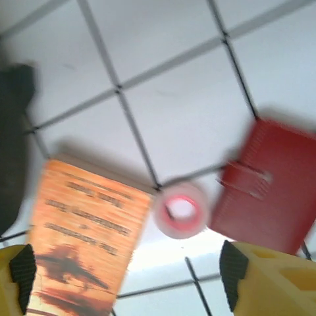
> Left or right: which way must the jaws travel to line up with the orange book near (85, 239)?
left
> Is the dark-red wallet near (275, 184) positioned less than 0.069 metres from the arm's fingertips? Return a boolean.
false
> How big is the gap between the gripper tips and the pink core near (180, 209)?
16.0 centimetres
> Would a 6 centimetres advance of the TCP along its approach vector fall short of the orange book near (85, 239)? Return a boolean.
true
